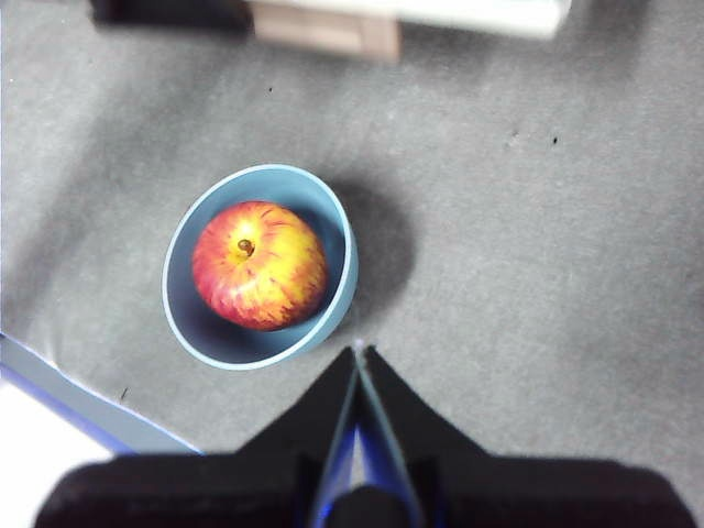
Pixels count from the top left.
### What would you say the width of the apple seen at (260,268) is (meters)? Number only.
0.08

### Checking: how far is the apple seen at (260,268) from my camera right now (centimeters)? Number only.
27

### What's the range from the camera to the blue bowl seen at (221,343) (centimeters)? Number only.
29

